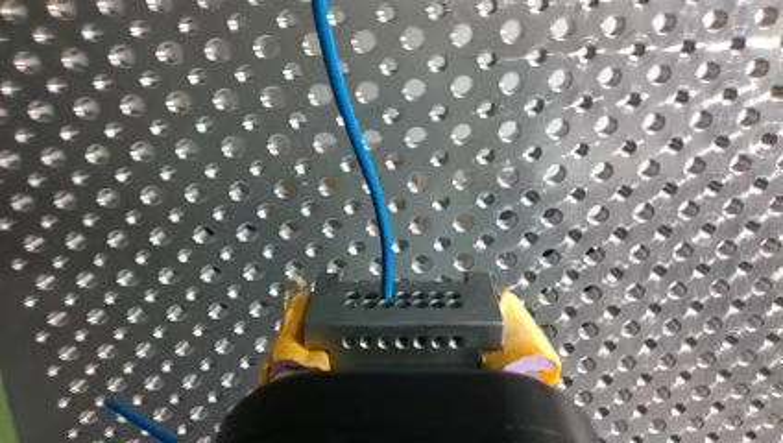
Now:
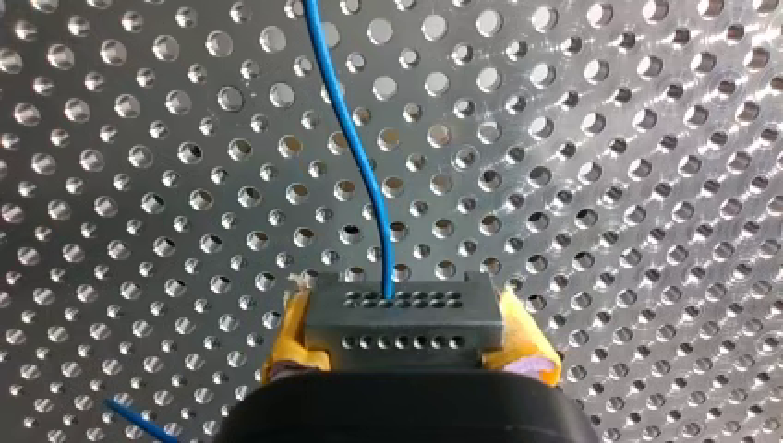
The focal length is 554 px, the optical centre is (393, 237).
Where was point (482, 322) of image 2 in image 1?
moved
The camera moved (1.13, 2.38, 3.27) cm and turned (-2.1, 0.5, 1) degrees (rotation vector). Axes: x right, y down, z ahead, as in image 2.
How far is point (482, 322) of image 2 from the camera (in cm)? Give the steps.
Same point in image 1: it moved, so can't triangulate
Depth by eye ≈ 12.0 cm
